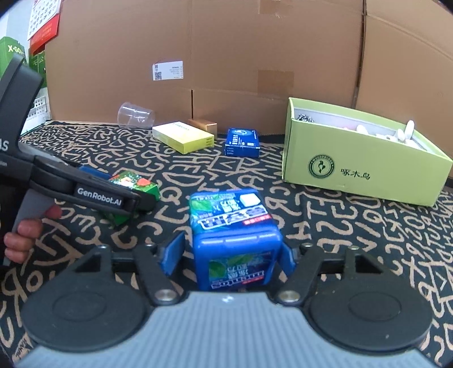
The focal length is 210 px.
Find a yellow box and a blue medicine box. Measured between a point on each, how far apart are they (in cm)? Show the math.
Yellow box: at (184, 138), depth ≈ 34.2 cm
Blue medicine box: at (243, 143), depth ≈ 34.2 cm
Difference across the image ≈ 9.8 cm
Depth difference = 34.2 - 34.2 = 0.0 cm
Straight-line distance = √(difference across the image² + depth difference²) = √(9.8² + 0.0²) = 9.8 cm
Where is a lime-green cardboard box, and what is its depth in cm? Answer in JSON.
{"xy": [324, 155], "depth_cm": 24.2}
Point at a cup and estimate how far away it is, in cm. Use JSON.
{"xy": [132, 115], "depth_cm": 41.0}
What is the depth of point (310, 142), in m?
0.24
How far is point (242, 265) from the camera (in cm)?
10.6
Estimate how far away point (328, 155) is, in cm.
24.1
